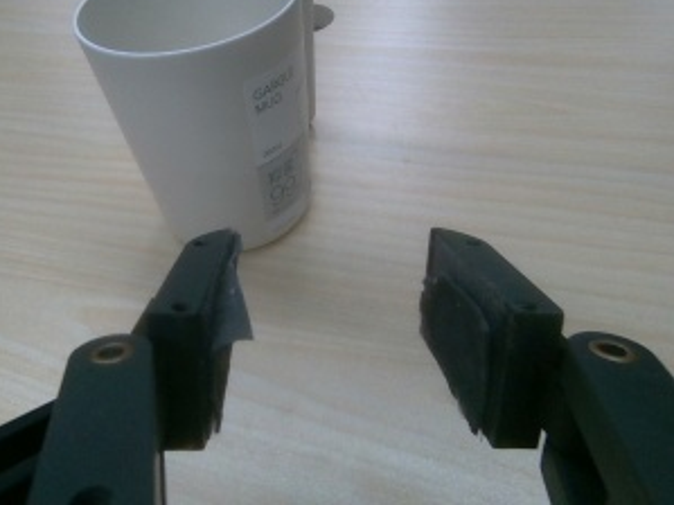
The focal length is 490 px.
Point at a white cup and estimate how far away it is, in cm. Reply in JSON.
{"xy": [190, 34], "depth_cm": 20.1}
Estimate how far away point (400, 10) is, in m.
0.350
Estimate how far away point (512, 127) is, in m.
0.254
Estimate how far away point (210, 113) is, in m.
0.155
